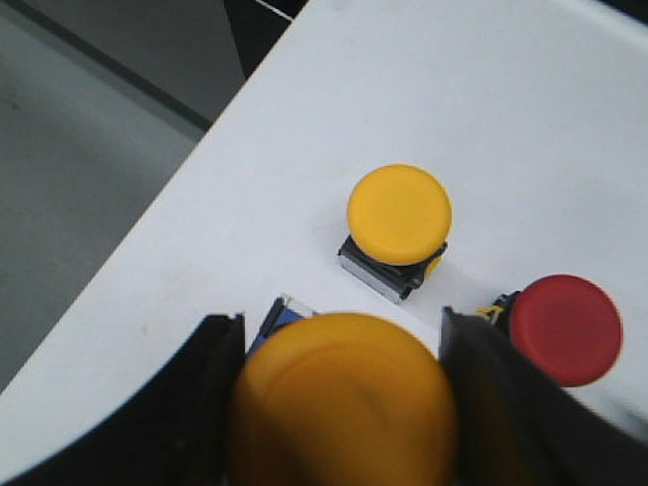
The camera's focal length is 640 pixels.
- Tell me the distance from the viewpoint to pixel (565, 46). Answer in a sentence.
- From the lens, pixel (565, 46) is about 33.3 cm away.
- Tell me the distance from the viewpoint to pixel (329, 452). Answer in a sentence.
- From the lens, pixel (329, 452) is about 10.2 cm away.
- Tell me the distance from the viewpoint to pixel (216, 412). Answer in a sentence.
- From the lens, pixel (216, 412) is about 9.9 cm away.
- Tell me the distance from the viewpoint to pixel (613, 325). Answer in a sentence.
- From the lens, pixel (613, 325) is about 22.0 cm away.
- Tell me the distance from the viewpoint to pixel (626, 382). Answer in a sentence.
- From the lens, pixel (626, 382) is about 28.7 cm away.
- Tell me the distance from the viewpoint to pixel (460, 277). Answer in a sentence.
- From the lens, pixel (460, 277) is about 30.3 cm away.
